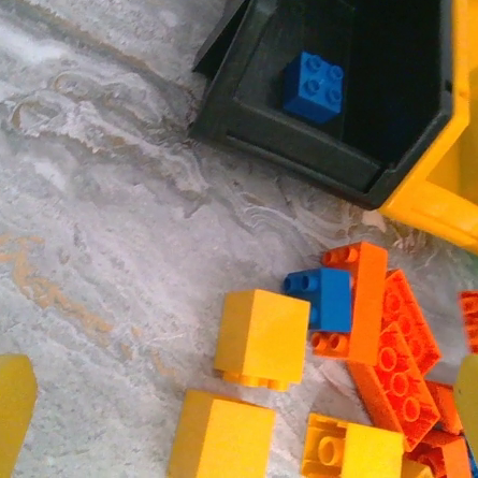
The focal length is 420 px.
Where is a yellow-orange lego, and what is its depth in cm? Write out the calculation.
Position in the image: (342, 448)
Edges: (305, 444), (402, 456)
Apparent size = sqrt((402 - 305)^2 + (456 - 444)^2) = 98 px
Real size ≈ 4.9 cm
Depth = focal length * real size / apparent size = 420 * 4.9 / 98 = 21.0 cm
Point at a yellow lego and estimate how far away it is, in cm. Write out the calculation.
Position in the image: (262, 333)
Edges: (255, 385), (270, 292)
Apparent size = sqrt((270 - 255)^2 + (385 - 292)^2) = 94 px
Real size ≈ 4.2 cm
Depth = focal length * real size / apparent size = 420 * 4.2 / 94 = 18.8 cm
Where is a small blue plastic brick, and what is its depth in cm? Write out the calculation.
Position in the image: (313, 81)
Edges: (312, 120), (314, 55)
Apparent size = sqrt((314 - 312)^2 + (120 - 55)^2) = 65 px
Real size ≈ 3.9 cm
Depth = focal length * real size / apparent size = 420 * 3.9 / 65 = 25.2 cm
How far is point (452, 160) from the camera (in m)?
0.335
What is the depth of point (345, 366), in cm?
24.8
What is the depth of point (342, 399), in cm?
24.2
